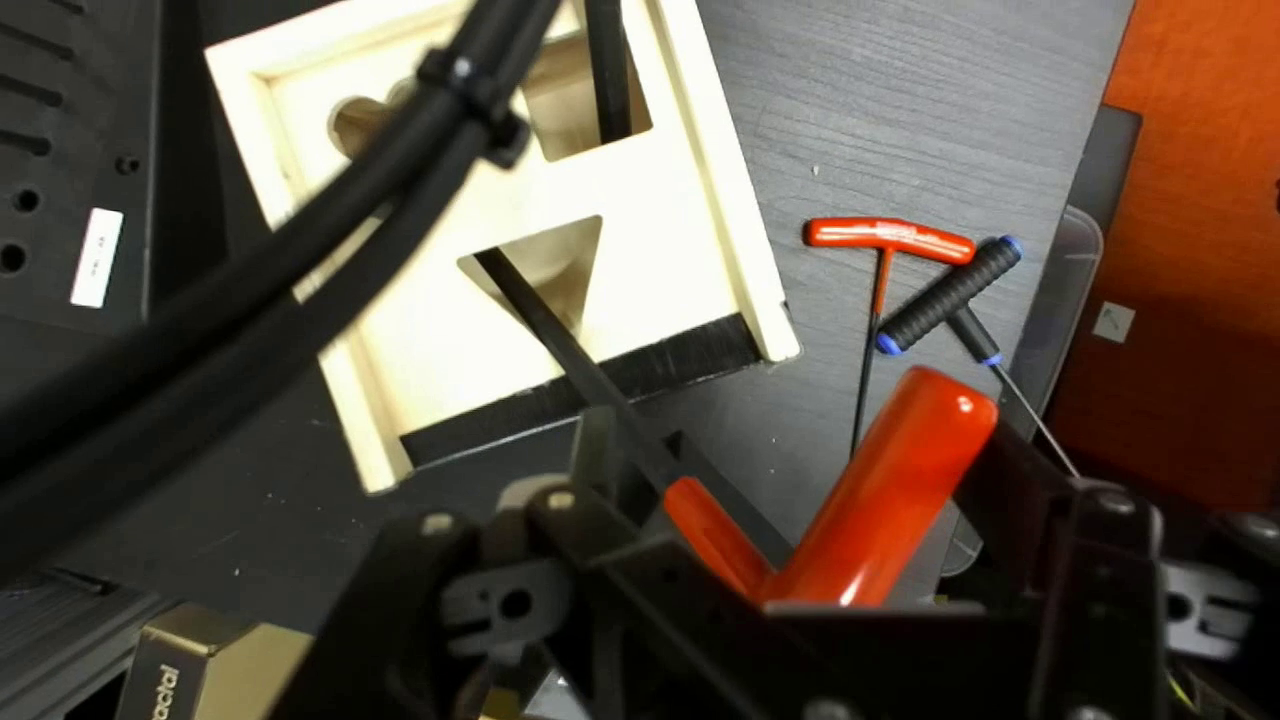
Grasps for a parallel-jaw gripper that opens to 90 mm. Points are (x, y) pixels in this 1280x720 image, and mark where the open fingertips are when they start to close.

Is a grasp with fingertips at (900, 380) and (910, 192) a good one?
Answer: Yes

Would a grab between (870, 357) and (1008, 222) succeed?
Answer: Yes

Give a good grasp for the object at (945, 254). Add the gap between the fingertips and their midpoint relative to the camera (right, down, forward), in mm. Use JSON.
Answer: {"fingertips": [[889, 374], [916, 200]], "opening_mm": 83, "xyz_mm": [123, -35, 351]}

